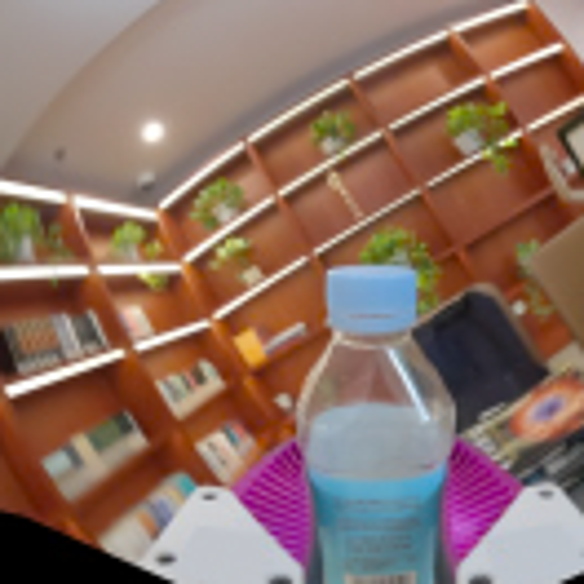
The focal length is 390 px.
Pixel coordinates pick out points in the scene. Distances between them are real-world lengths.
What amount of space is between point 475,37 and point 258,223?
207.6 cm

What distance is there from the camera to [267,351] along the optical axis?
8.514 feet

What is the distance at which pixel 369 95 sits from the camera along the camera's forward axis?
2321 millimetres

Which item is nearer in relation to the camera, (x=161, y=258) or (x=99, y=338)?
(x=99, y=338)

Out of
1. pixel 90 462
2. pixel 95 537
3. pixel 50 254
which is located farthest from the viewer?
pixel 50 254

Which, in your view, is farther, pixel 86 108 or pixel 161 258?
pixel 161 258

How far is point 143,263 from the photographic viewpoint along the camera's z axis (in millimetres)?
2227

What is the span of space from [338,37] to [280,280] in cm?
162.0

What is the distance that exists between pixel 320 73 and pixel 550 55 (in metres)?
1.71

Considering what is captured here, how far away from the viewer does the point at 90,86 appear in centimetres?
147.6

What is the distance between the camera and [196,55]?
1.67 meters

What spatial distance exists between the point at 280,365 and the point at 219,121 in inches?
65.99

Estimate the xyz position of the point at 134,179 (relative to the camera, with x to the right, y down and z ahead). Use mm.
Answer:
(-1104, -739, 2409)

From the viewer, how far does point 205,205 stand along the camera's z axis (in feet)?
8.26

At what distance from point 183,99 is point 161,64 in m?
0.35

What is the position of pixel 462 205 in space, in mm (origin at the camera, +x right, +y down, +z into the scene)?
(1060, -549, 2230)

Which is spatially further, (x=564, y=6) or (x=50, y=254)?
(x=564, y=6)

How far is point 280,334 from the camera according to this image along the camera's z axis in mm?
2601

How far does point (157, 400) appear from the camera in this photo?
69.03 inches

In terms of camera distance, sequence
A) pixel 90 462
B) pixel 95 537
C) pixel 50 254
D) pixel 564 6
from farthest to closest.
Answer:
1. pixel 564 6
2. pixel 50 254
3. pixel 90 462
4. pixel 95 537

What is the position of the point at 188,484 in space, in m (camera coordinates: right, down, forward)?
(-0.569, 0.962, 1.736)

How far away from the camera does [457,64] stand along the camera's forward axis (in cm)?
216.1

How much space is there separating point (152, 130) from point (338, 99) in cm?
123.7
